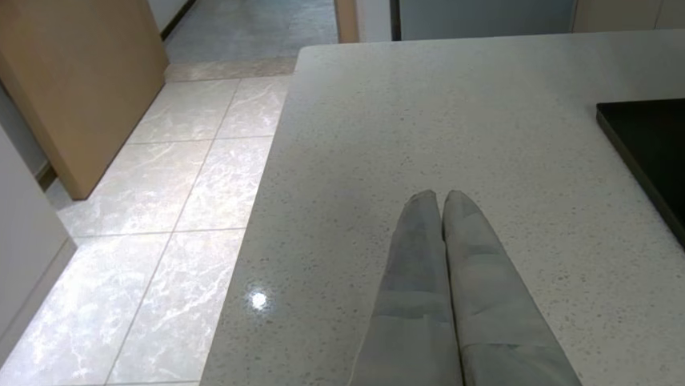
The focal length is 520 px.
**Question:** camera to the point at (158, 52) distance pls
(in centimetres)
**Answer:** 298.2 centimetres

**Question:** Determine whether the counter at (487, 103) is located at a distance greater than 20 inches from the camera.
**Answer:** yes

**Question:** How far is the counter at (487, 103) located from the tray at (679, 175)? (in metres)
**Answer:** 0.243 metres

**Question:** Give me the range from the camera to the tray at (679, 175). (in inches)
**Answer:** 18.2 inches

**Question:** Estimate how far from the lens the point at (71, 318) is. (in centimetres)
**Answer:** 162.5 centimetres

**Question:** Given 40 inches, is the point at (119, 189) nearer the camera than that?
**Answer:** no

